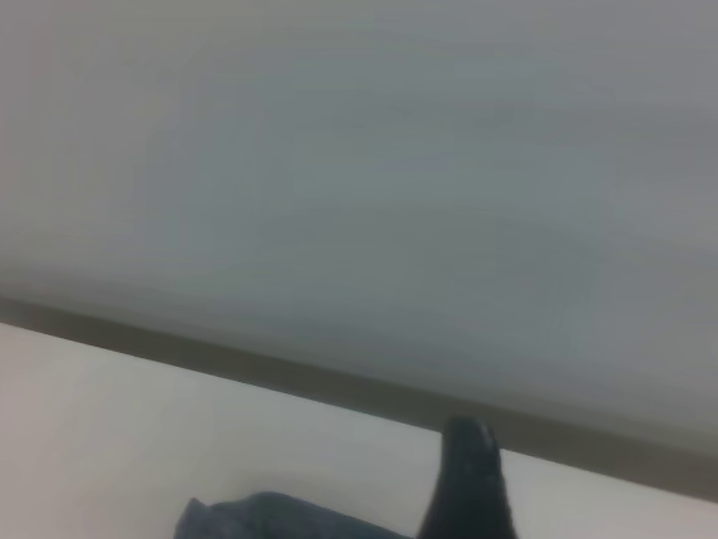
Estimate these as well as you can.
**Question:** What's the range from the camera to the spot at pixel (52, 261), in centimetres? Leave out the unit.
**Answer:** 80.5

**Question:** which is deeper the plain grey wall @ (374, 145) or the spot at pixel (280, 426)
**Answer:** spot at pixel (280, 426)

